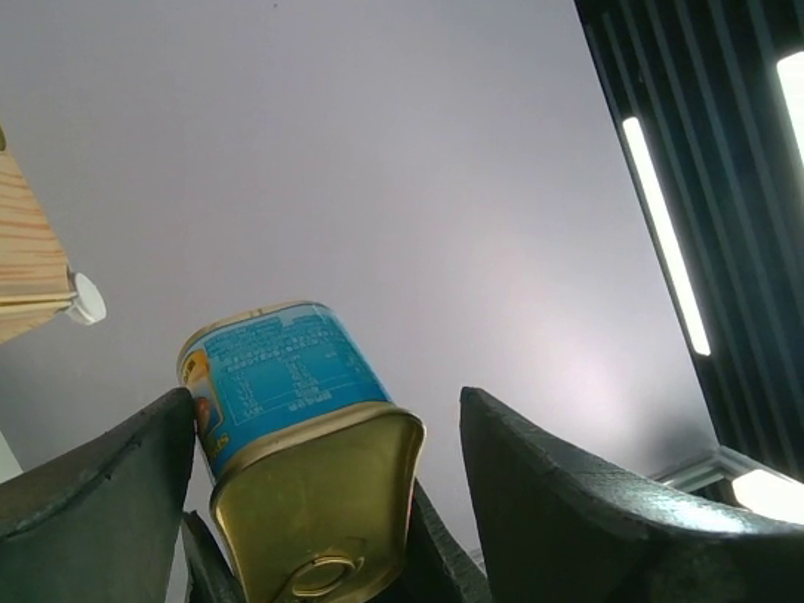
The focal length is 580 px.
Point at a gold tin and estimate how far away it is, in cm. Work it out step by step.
Pixel: (311, 452)
Edge pixels: (212, 495), (411, 414)
Size in pixels = √((411 − 212)² + (495 − 414)²) = 215 px
Actual size ≈ 5.1 cm
Distance = focal length × actual size / size in pixels = 580 × 5.1 / 215 = 13.8 cm
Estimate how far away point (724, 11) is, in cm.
191.3
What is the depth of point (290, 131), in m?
0.78
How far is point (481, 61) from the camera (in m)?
0.78
